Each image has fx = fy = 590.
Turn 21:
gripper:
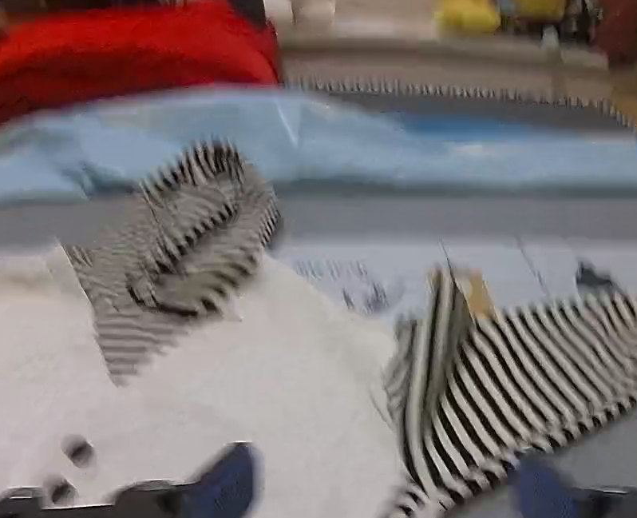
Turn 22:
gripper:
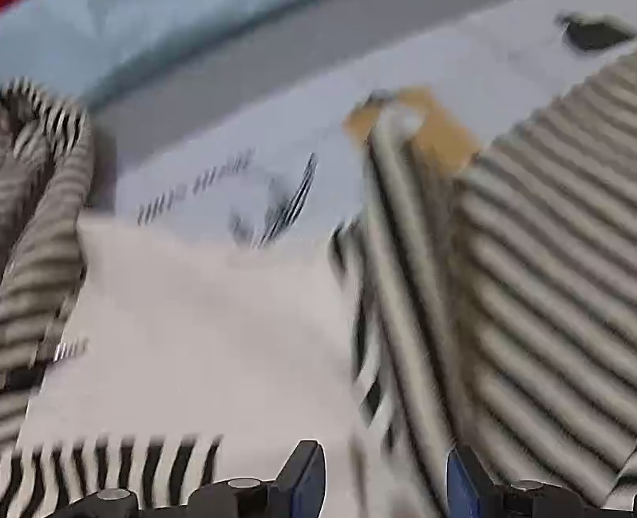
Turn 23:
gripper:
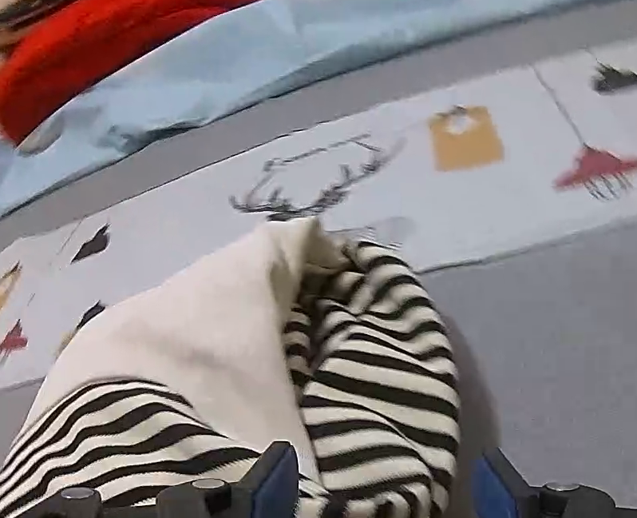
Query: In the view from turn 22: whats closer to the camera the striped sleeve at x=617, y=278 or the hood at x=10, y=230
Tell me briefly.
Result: Pretty sure it's the striped sleeve.
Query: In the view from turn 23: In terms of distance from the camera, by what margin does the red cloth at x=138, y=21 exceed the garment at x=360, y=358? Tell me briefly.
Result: Just about 635 mm.
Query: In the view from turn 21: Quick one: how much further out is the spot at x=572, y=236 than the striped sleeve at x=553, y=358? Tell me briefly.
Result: by 224 mm
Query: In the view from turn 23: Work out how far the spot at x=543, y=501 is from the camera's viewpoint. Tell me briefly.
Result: Approximately 87 mm.
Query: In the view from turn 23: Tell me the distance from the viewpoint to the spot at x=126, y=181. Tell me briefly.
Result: Estimated at 828 mm.
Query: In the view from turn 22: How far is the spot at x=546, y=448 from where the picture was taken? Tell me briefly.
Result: The camera is 200 mm from the spot at x=546, y=448.
